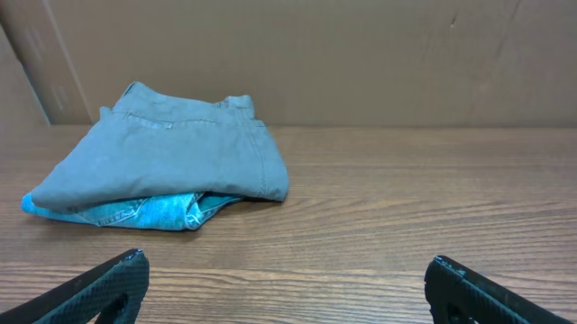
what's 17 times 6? 17 times 6 is 102.
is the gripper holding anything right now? no, it isn't holding or touching anything.
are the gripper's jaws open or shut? they're open, with a wide gap between them.
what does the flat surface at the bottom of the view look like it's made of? it looks like wood, or something with a wood-grain finish.
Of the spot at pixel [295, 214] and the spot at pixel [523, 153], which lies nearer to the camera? the spot at pixel [295, 214]
